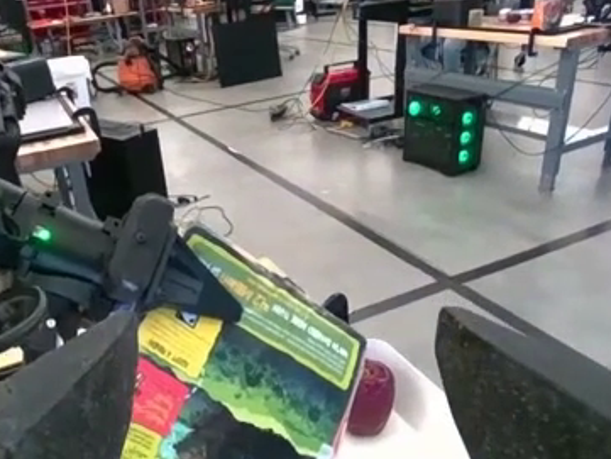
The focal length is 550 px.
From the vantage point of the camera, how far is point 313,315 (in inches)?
15.14

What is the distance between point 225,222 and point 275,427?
285.5 centimetres

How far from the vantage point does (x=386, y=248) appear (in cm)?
281.0

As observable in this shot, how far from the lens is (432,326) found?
2213 millimetres

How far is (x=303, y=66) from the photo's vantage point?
6299 mm

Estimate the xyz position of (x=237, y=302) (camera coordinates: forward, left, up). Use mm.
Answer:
(356, 45, -48)

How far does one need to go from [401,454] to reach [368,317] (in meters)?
1.680

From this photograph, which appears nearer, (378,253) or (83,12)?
(378,253)

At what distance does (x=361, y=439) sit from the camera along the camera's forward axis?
62.9 cm

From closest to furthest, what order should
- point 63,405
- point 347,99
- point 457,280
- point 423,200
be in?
point 63,405 → point 457,280 → point 423,200 → point 347,99

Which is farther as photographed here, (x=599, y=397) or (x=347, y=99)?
(x=347, y=99)

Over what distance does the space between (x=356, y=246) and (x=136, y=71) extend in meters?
4.187

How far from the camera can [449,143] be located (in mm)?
3617

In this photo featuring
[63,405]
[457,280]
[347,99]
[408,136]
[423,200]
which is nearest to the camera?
[63,405]

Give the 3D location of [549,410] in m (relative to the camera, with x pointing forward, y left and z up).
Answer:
(0.078, -0.032, -0.025)

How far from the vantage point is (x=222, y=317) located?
0.347 metres

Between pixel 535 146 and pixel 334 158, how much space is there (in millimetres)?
1323

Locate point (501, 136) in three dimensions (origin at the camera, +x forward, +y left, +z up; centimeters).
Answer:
(414.4, -136.9, 65.6)

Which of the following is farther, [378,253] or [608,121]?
[608,121]

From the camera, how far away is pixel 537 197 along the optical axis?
3265mm

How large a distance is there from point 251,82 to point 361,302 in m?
4.299

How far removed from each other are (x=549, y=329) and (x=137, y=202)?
2170 mm

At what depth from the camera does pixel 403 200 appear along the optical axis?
3.317 metres
